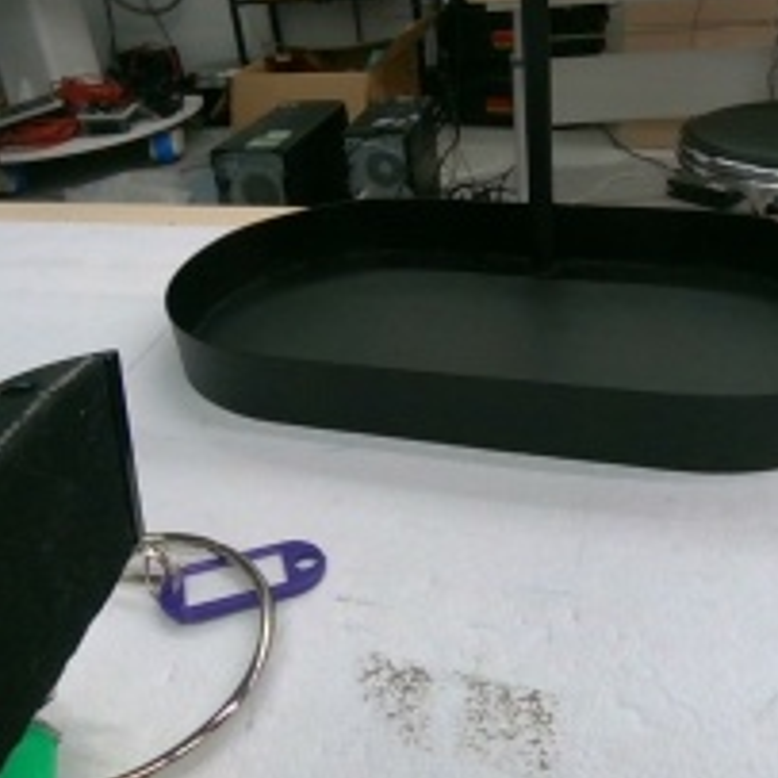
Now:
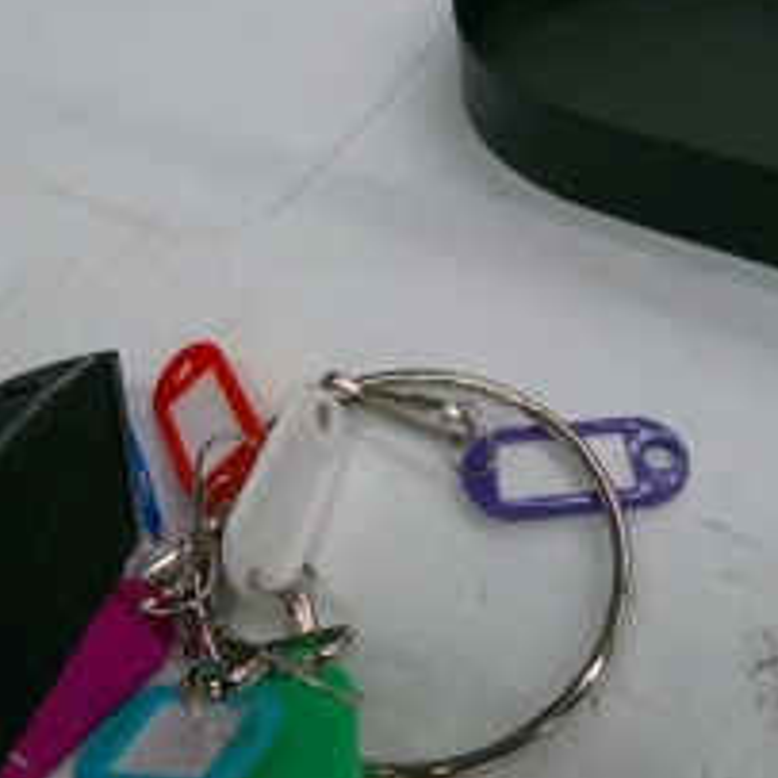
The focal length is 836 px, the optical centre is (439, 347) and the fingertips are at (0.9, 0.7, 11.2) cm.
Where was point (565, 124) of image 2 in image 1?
[262, 366]
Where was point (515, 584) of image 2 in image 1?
[195, 663]
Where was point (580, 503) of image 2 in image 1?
[245, 601]
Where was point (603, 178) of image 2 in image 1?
[287, 397]
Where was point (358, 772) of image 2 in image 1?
out of view
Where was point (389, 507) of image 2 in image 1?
[103, 634]
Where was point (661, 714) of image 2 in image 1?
[296, 719]
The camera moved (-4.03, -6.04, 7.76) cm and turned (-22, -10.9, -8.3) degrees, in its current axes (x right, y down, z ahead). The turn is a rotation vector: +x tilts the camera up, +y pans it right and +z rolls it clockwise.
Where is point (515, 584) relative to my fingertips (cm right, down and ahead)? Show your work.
Same point in image 1: (195, 663)
Lens distortion: small
Without the rotation = (195, 663) rotated by (22, 10.9, 8.3) degrees = (354, 300)
Shift in y = 300 - 584 = -284 px
Pixels from centre = 300 - 347 = -47 px
Depth = (focal length · move down - pixels from centre · move ahead) / shift = (836 · (-6.04) - (-47) · 7.76) / (-284) = (-5049.44 - (-364.72)) / (-284) = -4684.72 / (-284) = 16.5 cm
Right of the camera = (x - centre x) · depth / focal length = (515 - 439) · 16.5 / 836 = 1.5 cm
Down from the camera = (y - centre y) · depth / focal length = (584 - 347) · 16.5 / 836 = 4.7 cm
From the fingertips = (right, down, depth) - fingertips = (1.5, 4.7, 16.5) - (0.9, 0.7, 11.2) = (0.6, 4.0, 5.3) cm
Between the fingers? no
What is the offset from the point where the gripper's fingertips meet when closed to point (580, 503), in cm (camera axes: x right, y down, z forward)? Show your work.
Same point in image 1: (245, 601)
Lens distortion: small
Without the rotation = (245, 601) rotated by (22, 10.9, 8.3) degrees = (403, 253)
Shift in y = 253 - 503 = -250 px
Pixels from centre = 253 - 347 = -94 px
Depth = (focal length · move down - pixels from centre · move ahead) / shift = (836 · (-6.04) - (-94) · 7.76) / (-250) = (-5049.44 - (-729.44)) / (-250) = -4320 / (-250) = 17.3 cm
Right of the camera = (x - centre x) · depth / focal length = (580 - 439) · 17.3 / 836 = 2.9 cm
Down from the camera = (y - centre y) · depth / focal length = (503 - 347) · 17.3 / 836 = 3.2 cm
From the fingertips = (right, down, depth) - fingertips = (2.9, 3.2, 17.3) - (0.9, 0.7, 11.2) = (2.0, 2.5, 6.1) cm
Between the fingers? no
